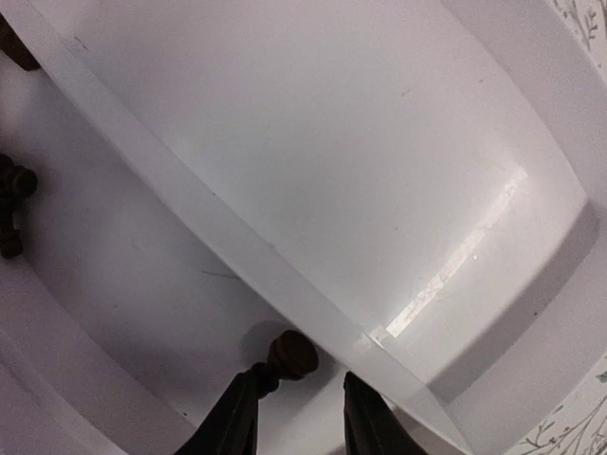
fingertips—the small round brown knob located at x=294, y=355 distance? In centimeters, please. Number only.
1.0
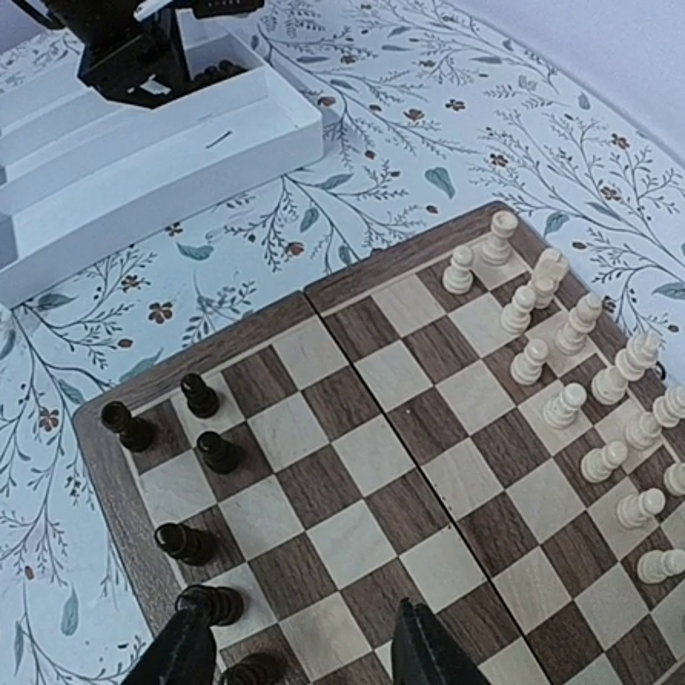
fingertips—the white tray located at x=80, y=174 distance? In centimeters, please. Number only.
39.6
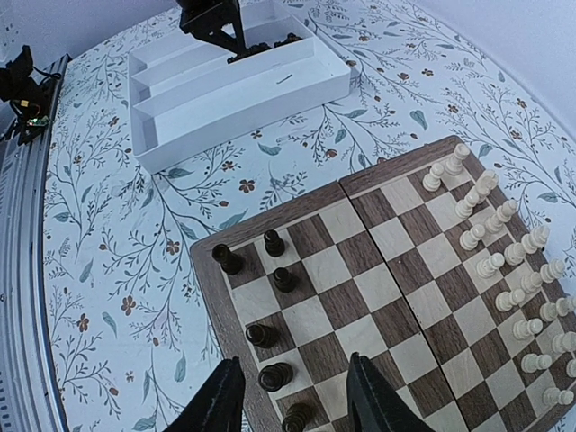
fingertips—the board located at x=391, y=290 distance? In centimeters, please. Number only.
14.6
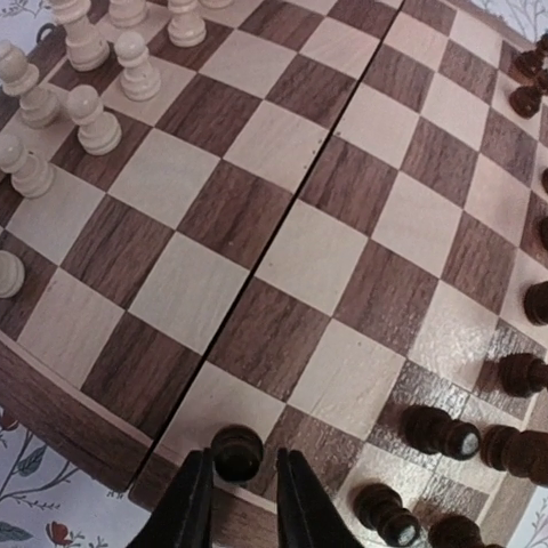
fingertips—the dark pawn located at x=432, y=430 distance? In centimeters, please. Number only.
5.7
